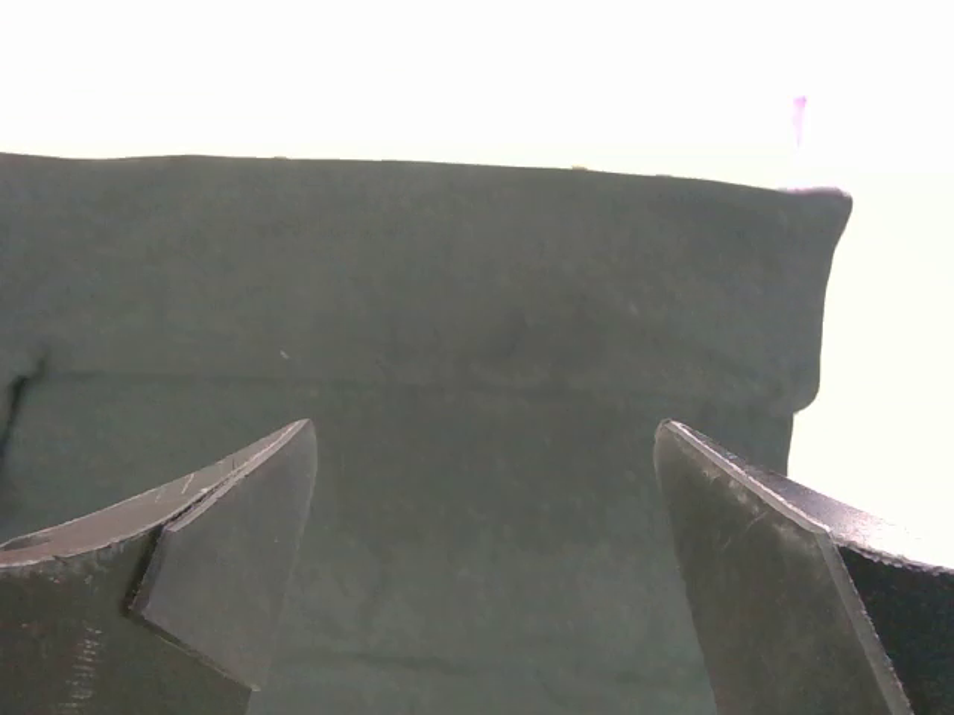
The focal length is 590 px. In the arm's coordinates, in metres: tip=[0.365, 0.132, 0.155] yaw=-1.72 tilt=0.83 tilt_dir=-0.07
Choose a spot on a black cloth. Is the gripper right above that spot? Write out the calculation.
Black cloth: pixel (485, 334)
Spot straight below the gripper: (511, 388)
Offset right in the picture ~ -0.013 m
Offset up in the picture ~ 0.026 m
Picture right, in the arm's axes = (cos(yaw), sin(yaw)) = (cos(-1.72), sin(-1.72)) = (-0.149, -0.989)
Picture up, in the arm's axes = (-sin(yaw), cos(yaw)) = (0.989, -0.149)
Move = offset right * picture right + offset up * picture up = -0.013 * (-0.149, -0.989) + 0.026 * (0.989, -0.149) = (0.028, 0.009) m
Goal = tip + move = (0.365, 0.132) + (0.028, 0.009) = (0.393, 0.141) m
Distance to move = sqrt(0.028**2 + 0.009**2) = 0.029 m
Lined up (within 0.02 m)? 0.029 >= 0.02, so no
